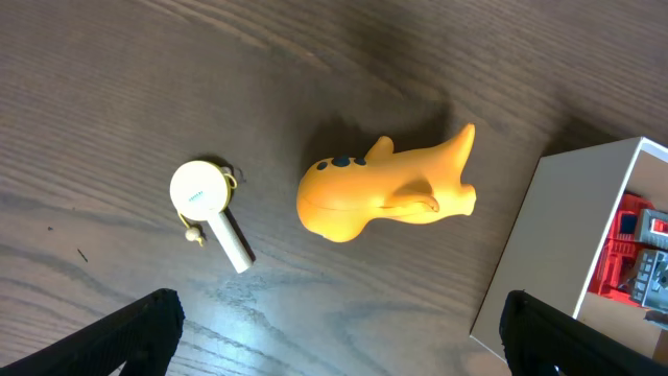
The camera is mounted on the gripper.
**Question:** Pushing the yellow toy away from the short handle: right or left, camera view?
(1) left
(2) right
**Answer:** (2) right

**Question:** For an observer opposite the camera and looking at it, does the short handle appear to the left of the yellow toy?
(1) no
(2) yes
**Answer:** (1) no

